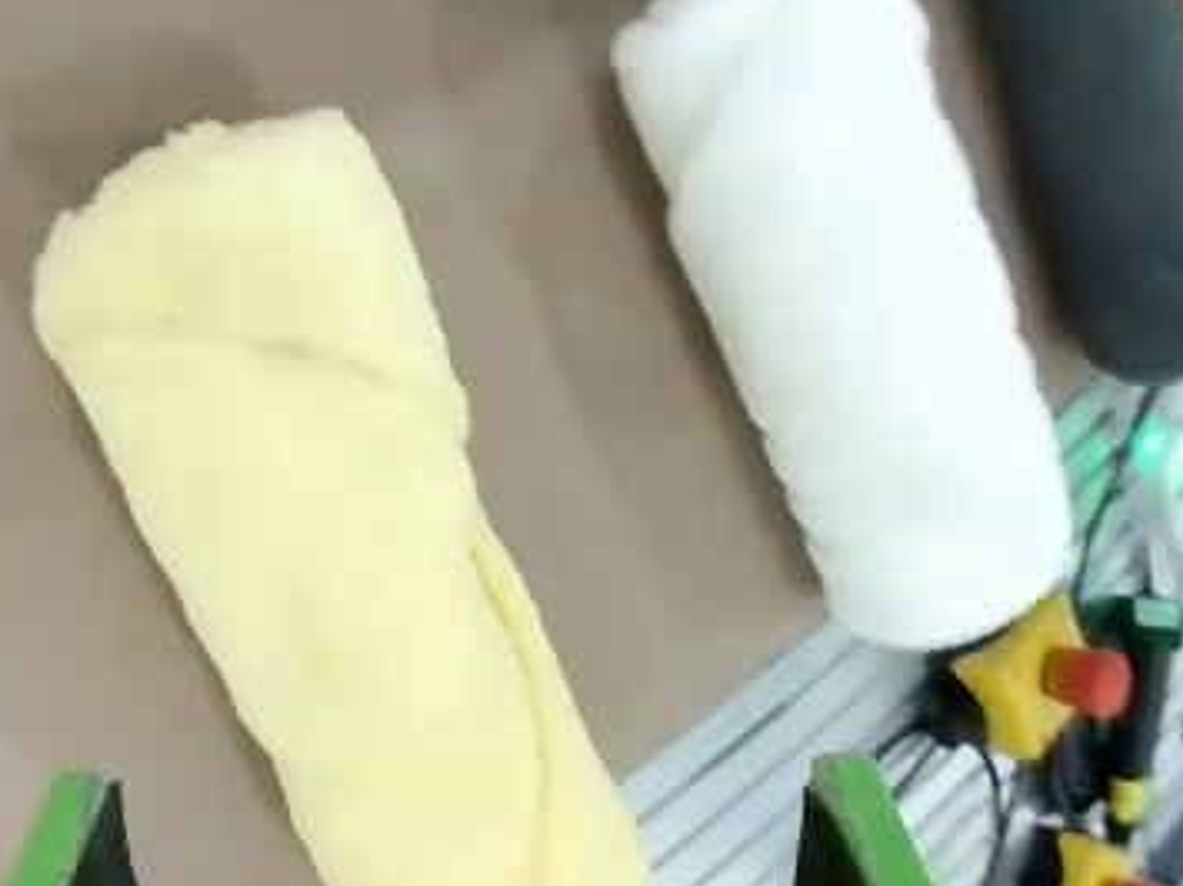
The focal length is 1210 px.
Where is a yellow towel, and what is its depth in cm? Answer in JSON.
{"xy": [238, 324], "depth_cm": 22.4}
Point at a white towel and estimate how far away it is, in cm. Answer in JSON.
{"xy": [831, 241], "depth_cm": 30.2}
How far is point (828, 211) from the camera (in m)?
0.30
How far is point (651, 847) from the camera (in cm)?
57.5
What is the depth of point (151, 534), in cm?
24.7
